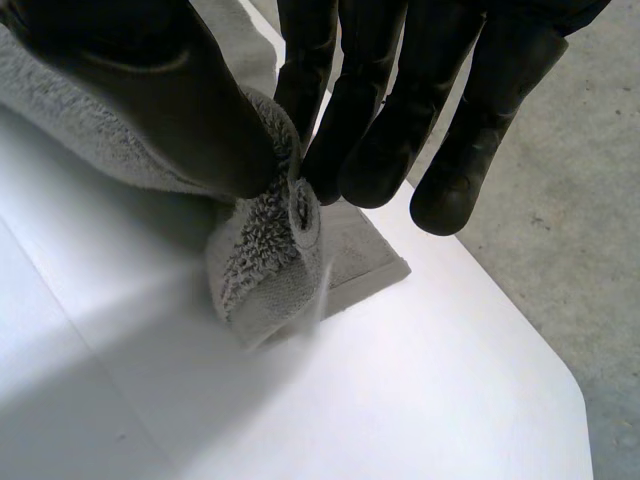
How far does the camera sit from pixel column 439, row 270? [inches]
19.8 in
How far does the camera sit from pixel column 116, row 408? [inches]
7.1 in
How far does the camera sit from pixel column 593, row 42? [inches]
19.1 in
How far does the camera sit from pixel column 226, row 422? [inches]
8.2 in
